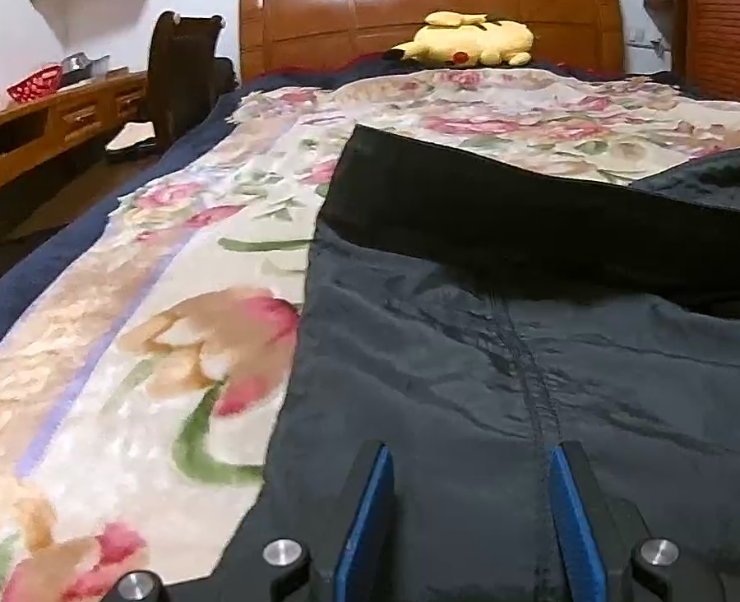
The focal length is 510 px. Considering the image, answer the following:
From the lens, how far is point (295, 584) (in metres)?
0.071

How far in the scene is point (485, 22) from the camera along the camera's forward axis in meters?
1.519

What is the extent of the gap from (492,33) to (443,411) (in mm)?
1641

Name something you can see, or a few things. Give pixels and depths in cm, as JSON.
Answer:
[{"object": "chair", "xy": [182, 58], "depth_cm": 116.7}, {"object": "black waistband", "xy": [561, 224], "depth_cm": 23.1}, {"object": "dark grey garment", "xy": [644, 372], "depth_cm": 16.6}, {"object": "wooden headboard", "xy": [430, 1], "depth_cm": 159.8}, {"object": "yellow plush toy", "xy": [468, 39], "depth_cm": 146.6}]

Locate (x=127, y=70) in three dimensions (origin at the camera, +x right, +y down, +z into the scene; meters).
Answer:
(-1.040, -0.929, 1.751)

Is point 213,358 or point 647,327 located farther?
point 213,358

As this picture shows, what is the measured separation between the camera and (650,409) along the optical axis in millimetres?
147

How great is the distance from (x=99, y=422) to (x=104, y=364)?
0.068 meters

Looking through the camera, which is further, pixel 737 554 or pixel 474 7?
pixel 474 7

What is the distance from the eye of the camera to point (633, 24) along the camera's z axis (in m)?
1.661

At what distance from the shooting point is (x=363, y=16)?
63.99 inches

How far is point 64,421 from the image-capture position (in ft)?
0.911

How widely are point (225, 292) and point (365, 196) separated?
178mm

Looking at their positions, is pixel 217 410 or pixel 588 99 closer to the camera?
pixel 217 410

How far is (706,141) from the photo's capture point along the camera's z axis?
70.1 centimetres

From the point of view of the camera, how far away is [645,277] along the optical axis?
22.5 cm

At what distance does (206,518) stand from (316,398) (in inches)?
3.45

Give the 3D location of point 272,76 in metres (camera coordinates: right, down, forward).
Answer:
(-0.354, -0.743, 1.566)
